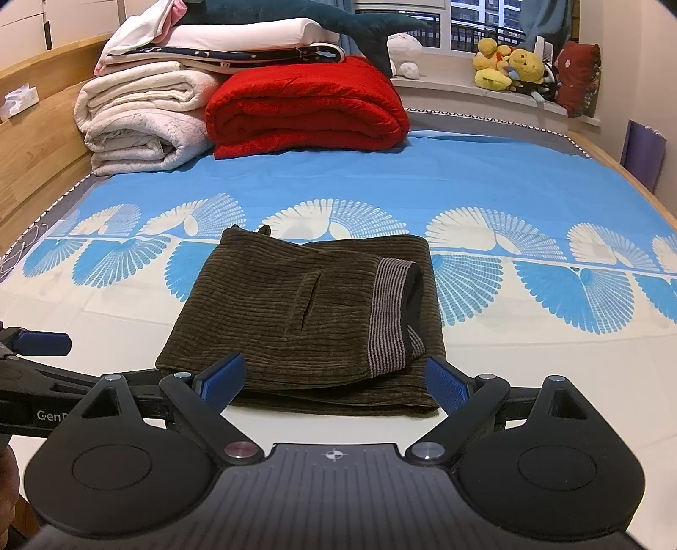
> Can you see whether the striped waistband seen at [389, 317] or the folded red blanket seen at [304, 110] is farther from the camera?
folded red blanket
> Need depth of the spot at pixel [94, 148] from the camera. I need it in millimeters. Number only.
862
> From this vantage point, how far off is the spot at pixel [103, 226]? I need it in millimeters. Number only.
659
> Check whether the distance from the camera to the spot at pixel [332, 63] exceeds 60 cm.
Yes
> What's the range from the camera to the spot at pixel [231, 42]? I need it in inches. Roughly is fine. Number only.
28
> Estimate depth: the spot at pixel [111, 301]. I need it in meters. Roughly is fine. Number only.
0.46
